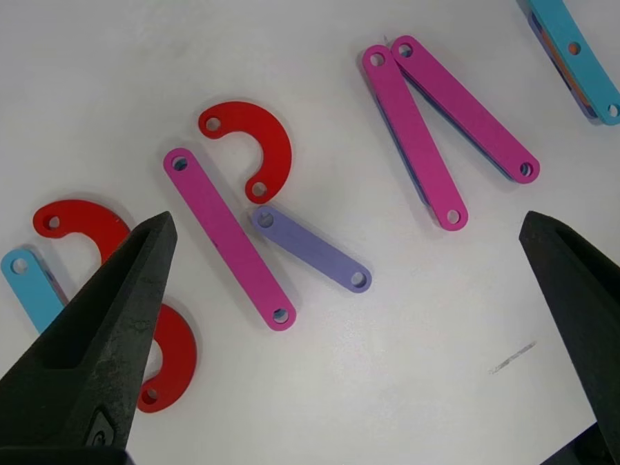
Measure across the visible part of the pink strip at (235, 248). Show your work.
Physical size ≈ 13.1 cm
Edges: (171, 150), (287, 327)
Size in pixels = sqrt((287 - 171)^2 + (327 - 150)^2) = 212 px
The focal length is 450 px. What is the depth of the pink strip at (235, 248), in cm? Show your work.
Depth = focal length * physical size / size in pixels = 450 * 13.1 / 212 = 27.8 cm
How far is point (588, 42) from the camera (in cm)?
31.1
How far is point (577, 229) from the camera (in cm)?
31.0
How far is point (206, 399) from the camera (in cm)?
28.4
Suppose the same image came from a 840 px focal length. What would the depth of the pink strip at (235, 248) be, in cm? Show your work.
Depth = focal length * physical size / size in pixels = 840 * 13.1 / 212 = 51.9 cm
